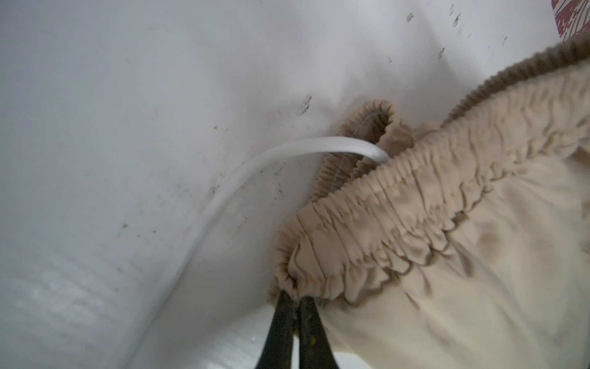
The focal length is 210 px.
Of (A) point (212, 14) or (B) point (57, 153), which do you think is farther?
(A) point (212, 14)

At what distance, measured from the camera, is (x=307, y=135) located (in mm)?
107

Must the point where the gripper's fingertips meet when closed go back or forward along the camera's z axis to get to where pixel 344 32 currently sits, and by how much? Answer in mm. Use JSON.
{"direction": "forward", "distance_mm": 23}

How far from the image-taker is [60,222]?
67mm

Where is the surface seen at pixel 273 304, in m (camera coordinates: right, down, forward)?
(-0.009, 0.055, 0.099)

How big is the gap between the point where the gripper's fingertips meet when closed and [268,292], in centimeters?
1.2

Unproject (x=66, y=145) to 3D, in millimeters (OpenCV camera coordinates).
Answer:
(-74, -10, 67)

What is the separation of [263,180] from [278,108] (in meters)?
0.033

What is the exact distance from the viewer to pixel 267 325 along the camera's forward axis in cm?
9.9

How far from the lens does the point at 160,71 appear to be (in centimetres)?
7.9

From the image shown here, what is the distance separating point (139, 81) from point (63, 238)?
5.5 cm

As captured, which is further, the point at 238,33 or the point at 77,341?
the point at 238,33

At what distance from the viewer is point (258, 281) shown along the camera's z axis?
0.097 m

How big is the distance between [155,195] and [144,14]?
2.46 inches

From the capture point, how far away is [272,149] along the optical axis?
99 millimetres

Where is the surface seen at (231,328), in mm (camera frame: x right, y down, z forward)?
(-28, 62, 92)

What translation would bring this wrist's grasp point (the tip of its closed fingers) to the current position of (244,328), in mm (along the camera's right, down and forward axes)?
(-22, 12, 1)

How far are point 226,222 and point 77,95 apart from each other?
6.4 centimetres

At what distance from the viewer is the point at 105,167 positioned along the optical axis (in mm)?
72

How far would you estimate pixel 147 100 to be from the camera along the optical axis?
0.077 m

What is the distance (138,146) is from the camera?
0.076 meters

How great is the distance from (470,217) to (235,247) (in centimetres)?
10.2

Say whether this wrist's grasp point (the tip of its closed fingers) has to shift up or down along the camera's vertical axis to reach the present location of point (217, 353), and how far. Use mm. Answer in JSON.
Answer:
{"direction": "down", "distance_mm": 19}

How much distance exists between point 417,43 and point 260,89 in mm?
124

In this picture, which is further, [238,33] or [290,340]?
[238,33]
